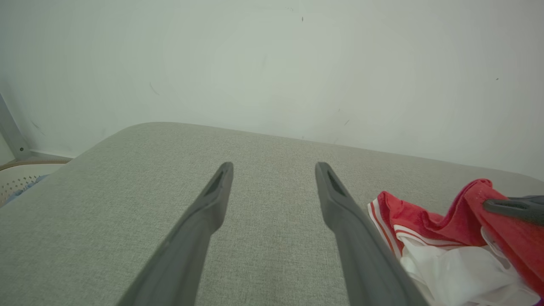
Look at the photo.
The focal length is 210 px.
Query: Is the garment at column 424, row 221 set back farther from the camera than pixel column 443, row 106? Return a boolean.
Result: false
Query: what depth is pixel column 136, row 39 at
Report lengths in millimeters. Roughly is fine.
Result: Depth: 538 millimetres.
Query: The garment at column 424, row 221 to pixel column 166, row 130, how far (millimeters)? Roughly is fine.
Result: Close to 454 millimetres.
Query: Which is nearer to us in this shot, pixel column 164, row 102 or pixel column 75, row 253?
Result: Pixel column 75, row 253 is nearer the lens.
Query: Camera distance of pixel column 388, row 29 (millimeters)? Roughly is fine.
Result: Around 490 millimetres.
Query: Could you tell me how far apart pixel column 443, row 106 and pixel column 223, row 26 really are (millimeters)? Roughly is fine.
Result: The distance is about 635 millimetres.
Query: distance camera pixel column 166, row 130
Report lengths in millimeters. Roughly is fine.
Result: Looks like 428 millimetres.
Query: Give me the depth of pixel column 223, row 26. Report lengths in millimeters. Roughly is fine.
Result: 512 millimetres.
